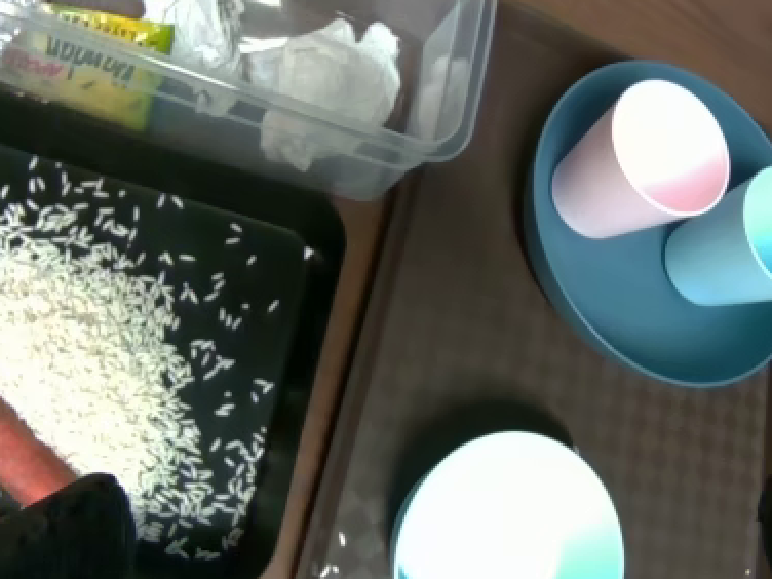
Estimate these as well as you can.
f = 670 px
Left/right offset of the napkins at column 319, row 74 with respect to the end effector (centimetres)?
Left: 6.3 centimetres.
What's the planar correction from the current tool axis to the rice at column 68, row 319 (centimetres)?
Left: 17.1 centimetres, down: 8.2 centimetres.
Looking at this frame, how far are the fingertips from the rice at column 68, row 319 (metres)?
0.271 metres.
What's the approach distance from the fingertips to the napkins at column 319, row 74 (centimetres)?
28.3 centimetres.
